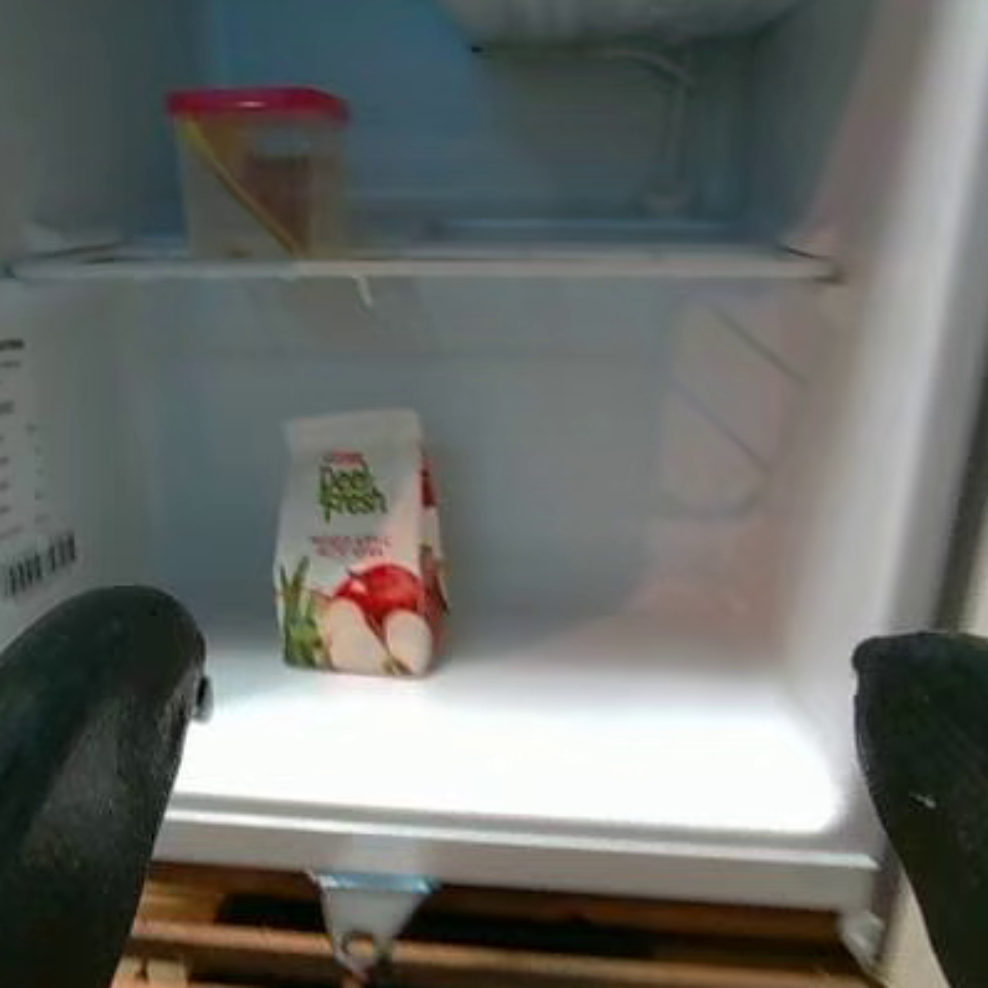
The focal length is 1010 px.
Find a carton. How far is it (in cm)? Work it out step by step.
Pixel: (356, 542)
Edges: (359, 410), (359, 673)
Size in pixels = 673 - 410 = 263 px
Actual size ≈ 12.0 cm
Depth = focal length · actual size / size in pixels = 1010 · 12.0 / 263 = 46.1 cm
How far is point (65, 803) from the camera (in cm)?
7.1
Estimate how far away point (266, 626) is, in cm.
50.5
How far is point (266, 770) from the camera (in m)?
0.401
